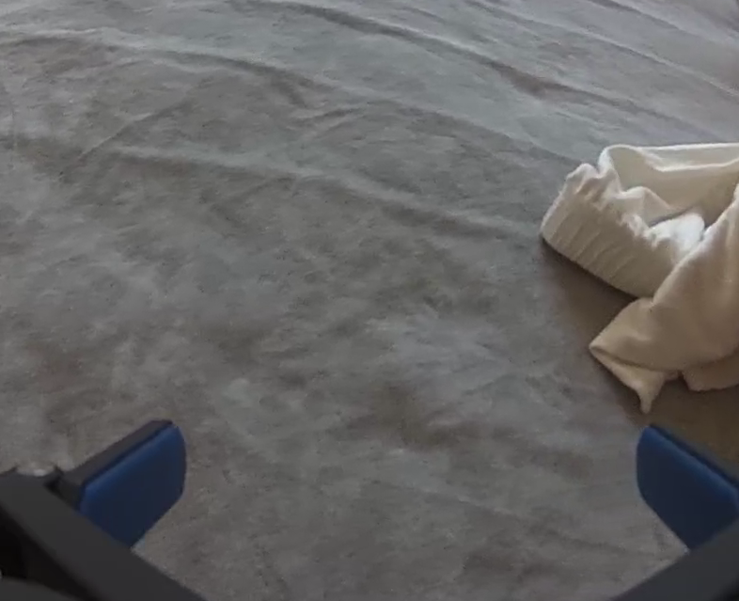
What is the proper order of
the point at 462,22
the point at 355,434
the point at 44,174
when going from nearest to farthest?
the point at 355,434 < the point at 44,174 < the point at 462,22

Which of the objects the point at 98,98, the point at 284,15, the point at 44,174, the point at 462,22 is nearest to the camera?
the point at 44,174

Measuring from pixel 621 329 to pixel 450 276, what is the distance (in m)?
0.065

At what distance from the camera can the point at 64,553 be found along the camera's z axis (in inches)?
2.92

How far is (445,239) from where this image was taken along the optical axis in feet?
0.834

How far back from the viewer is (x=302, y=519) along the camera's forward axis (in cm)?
18.4

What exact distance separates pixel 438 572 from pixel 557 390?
77 millimetres

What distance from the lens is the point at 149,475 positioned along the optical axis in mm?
119

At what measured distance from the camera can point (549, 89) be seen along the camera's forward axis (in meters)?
0.336

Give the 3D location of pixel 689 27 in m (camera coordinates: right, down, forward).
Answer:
(0.224, -0.190, 0.431)

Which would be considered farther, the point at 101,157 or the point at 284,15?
the point at 284,15

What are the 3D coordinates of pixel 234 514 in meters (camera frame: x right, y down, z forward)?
(-0.036, 0.057, 0.180)

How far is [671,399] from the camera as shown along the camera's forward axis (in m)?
0.241

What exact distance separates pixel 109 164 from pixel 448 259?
0.126 m

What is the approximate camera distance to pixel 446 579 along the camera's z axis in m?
0.183

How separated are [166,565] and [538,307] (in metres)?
0.153

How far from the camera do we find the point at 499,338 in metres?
0.235

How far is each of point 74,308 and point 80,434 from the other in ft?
0.136

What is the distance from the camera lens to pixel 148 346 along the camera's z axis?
0.660 feet

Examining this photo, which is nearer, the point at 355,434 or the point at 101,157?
the point at 355,434

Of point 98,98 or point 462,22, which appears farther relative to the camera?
point 462,22

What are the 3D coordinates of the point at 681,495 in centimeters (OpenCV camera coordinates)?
(5.5, 3.6, 11.5)

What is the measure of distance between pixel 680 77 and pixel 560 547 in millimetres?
310
